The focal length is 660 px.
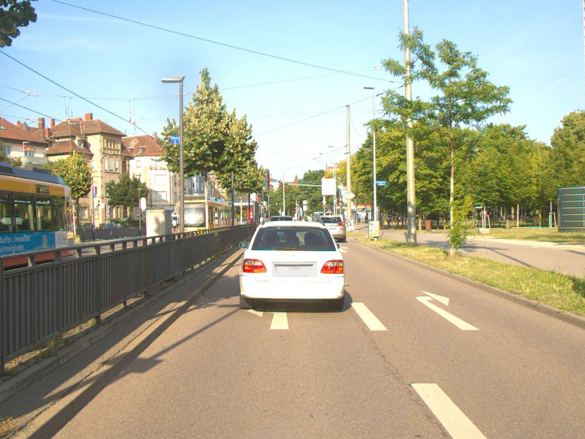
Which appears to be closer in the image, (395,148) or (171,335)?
(171,335)

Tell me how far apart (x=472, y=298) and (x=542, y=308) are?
169cm

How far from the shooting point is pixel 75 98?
3018 cm

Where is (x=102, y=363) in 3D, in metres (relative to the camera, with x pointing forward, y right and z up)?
(6.65, -1.92, -1.39)

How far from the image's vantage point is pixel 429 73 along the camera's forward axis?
21908mm

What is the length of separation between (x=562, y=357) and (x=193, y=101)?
19693 millimetres

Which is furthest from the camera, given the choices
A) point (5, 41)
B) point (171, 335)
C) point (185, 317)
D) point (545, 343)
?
point (185, 317)

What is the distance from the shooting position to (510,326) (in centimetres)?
949

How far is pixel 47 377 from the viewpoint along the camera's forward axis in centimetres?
587

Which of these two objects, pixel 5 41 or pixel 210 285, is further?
pixel 210 285

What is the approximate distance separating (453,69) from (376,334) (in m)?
13.1

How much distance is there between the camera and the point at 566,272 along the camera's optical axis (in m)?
15.3

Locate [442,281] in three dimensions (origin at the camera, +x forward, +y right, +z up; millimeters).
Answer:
(16106, 3698, -1450)

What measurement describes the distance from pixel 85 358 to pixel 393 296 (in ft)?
24.9

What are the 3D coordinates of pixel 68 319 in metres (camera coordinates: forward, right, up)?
(7.09, -2.42, -1.03)

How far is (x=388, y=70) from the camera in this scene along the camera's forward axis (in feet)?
64.0

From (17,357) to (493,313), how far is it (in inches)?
301

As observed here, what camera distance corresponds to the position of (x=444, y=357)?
7.63 metres

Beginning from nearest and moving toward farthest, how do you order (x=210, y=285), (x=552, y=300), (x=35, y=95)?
1. (x=552, y=300)
2. (x=210, y=285)
3. (x=35, y=95)

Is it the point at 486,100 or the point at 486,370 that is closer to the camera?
the point at 486,370

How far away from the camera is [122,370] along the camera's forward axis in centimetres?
666

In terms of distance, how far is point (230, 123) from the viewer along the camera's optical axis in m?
24.7

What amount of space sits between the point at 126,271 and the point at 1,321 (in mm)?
4299
